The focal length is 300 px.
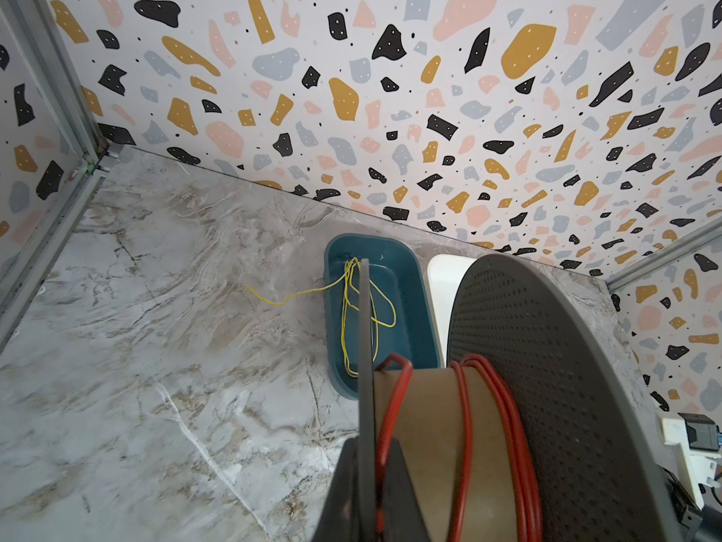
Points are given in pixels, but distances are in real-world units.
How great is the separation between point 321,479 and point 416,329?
0.783 ft

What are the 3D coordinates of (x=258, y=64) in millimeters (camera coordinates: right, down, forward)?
(-136, -258, 429)

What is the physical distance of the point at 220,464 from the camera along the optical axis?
0.353 metres

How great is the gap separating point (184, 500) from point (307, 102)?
49.8cm

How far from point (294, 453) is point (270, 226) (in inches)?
12.96

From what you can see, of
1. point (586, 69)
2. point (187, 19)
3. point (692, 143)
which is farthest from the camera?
point (692, 143)

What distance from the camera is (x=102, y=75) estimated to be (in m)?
0.447

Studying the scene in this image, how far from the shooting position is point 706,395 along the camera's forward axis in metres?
0.608

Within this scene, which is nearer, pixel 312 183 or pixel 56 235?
pixel 56 235

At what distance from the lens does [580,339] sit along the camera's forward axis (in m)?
0.083

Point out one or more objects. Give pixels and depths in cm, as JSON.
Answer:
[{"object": "grey perforated spool", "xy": [548, 375], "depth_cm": 9.8}]

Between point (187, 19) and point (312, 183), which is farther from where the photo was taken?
point (312, 183)

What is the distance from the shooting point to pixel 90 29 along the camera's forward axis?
404 mm

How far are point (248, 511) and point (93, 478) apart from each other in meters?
0.159

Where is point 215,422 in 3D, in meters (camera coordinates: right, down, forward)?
(-0.176, 0.173, 0.371)

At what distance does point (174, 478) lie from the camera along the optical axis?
13.18 inches

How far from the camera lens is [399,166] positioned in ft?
1.825

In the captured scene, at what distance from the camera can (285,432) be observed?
0.388 m
